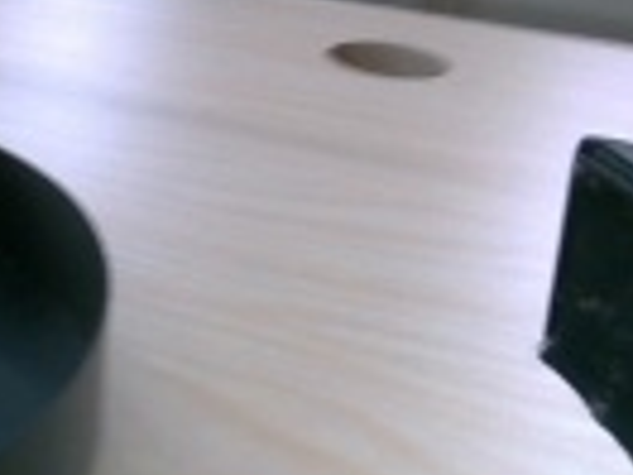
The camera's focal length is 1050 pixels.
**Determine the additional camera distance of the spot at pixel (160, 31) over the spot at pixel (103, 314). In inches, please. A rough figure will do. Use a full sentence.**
The depth of the spot at pixel (160, 31) minus the depth of the spot at pixel (103, 314) comes out to 10 in.

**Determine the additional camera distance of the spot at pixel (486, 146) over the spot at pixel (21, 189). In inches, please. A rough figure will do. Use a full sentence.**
The depth of the spot at pixel (486, 146) minus the depth of the spot at pixel (21, 189) comes out to 6 in.

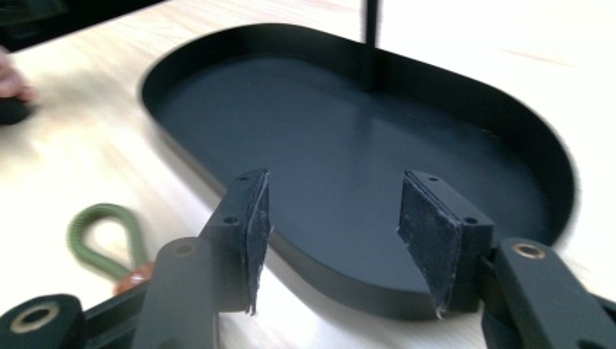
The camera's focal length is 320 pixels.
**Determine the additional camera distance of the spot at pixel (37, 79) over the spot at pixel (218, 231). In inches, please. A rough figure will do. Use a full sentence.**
The depth of the spot at pixel (37, 79) minus the depth of the spot at pixel (218, 231) comes out to 10 in.

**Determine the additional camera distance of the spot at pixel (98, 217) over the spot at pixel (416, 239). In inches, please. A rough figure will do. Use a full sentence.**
The depth of the spot at pixel (98, 217) minus the depth of the spot at pixel (416, 239) comes out to 4 in.

